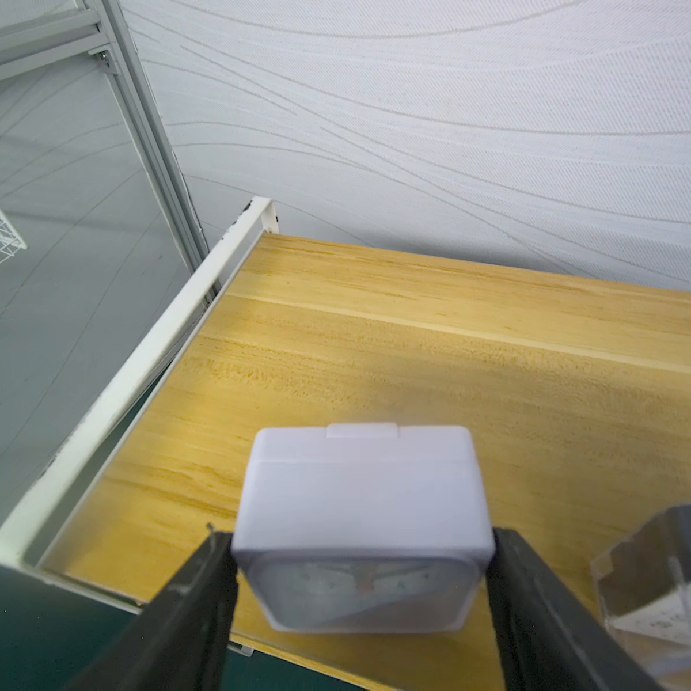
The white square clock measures six centimetres across.
